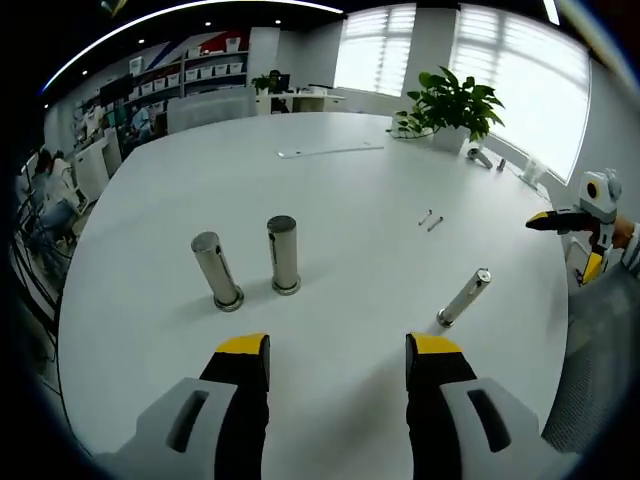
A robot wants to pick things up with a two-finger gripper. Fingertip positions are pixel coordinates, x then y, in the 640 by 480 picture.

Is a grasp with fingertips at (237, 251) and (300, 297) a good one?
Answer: No

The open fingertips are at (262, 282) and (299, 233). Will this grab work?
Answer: Yes

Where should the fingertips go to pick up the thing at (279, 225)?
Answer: [[256, 259], [311, 255]]

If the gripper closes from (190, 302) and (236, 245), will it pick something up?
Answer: Yes

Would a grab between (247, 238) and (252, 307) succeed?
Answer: No

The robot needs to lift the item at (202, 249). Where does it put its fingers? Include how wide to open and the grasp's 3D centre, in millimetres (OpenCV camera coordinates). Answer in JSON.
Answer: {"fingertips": [[187, 272], [249, 271]], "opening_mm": 51, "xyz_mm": [-83, 19, 134]}

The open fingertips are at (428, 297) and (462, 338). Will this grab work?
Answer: No

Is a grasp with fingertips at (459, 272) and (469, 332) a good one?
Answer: Yes

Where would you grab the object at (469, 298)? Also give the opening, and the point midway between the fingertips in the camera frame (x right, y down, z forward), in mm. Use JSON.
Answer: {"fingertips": [[447, 282], [479, 317]], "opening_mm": 41, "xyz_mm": [104, 44, 142]}

